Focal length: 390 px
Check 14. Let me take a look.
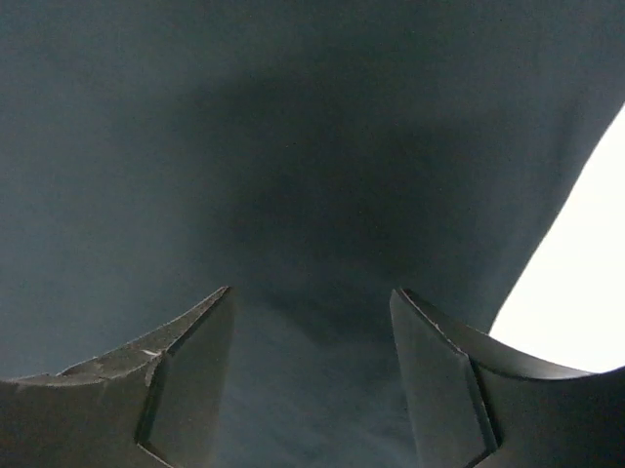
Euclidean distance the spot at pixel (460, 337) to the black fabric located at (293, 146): 9.2 centimeters
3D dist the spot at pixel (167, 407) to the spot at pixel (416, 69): 12.1 centimeters
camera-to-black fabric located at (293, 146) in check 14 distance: 14.8 centimeters
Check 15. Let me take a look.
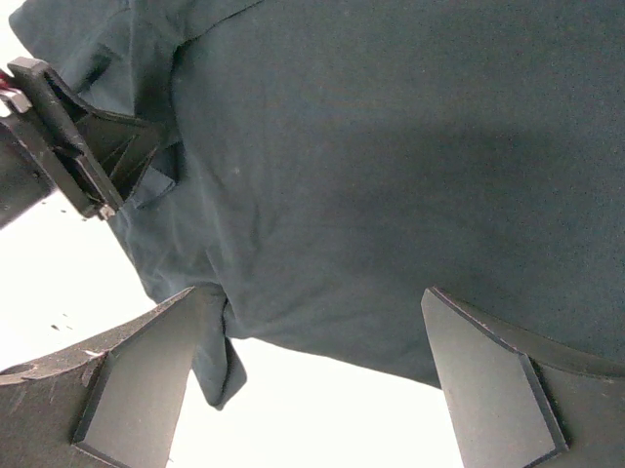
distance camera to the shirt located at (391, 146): 22.3 centimeters
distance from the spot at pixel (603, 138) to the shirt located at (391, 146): 9.9 centimeters
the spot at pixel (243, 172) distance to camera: 29.5 centimeters
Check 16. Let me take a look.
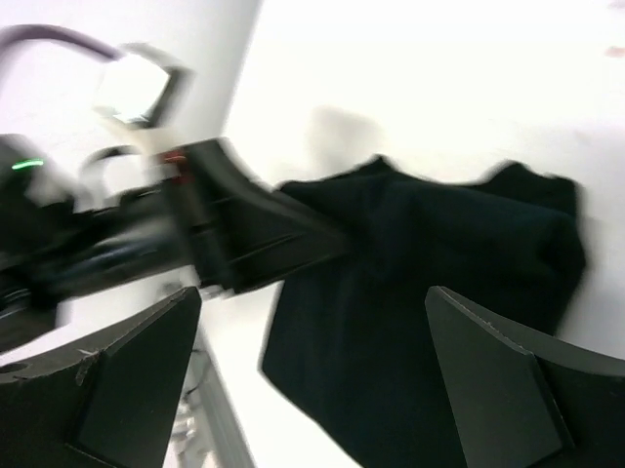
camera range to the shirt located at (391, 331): 27.6 centimeters
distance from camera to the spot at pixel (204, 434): 57.1 centimeters
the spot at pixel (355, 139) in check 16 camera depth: 38.5 centimeters
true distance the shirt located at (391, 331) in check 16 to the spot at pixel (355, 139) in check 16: 19.9 centimeters
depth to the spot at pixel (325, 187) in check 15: 25.7 centimeters
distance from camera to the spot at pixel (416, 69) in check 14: 12.6 centimeters
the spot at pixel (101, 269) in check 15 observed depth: 52.3 centimeters
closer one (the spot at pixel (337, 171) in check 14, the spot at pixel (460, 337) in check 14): the spot at pixel (460, 337) in check 14
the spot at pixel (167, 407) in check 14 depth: 8.2 centimeters
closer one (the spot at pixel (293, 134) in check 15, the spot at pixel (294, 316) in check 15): the spot at pixel (293, 134) in check 15
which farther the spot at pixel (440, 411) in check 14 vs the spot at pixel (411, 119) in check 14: the spot at pixel (411, 119) in check 14
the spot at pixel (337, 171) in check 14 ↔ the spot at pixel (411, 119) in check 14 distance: 3.3 centimeters
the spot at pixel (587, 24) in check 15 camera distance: 15.8 centimeters
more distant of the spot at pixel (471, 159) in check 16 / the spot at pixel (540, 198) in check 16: the spot at pixel (471, 159) in check 16
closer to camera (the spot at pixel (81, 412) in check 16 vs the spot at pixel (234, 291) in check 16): the spot at pixel (81, 412) in check 16
